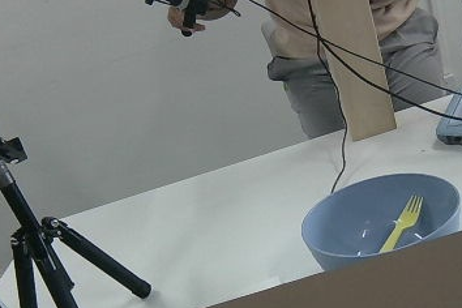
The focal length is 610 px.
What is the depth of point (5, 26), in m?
2.219
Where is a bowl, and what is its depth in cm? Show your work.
Position in the image: (346, 229)
Opposite edges: (303, 239), (457, 191)
Span in pixels = sqrt((457 - 303)**2 + (239 - 191)**2) = 161 px
Physical span ~ 19.6 cm
Depth = focal length * physical span / span in pixels = 610 * 19.6 / 161 = 74.3 cm
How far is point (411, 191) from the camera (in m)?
0.806
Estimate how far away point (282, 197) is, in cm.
108.5
